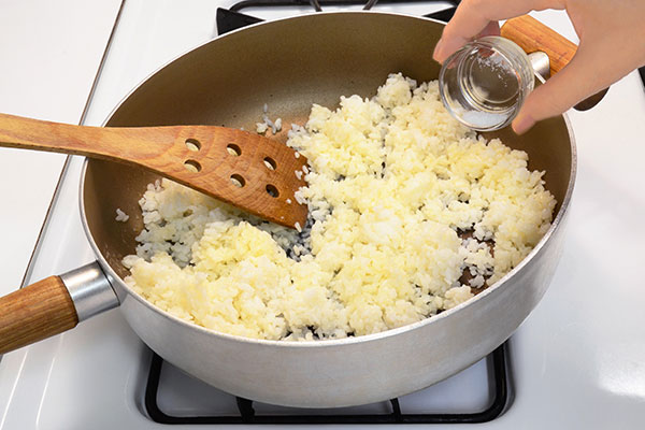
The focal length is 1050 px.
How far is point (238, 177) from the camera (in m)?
0.639
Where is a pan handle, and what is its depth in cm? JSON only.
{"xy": [547, 45], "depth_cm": 62.4}
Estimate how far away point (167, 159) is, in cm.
60.6
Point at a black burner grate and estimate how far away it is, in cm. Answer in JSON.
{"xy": [335, 418], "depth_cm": 57.0}
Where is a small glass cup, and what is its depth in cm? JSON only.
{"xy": [486, 83], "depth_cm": 63.5}
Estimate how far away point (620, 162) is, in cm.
65.3
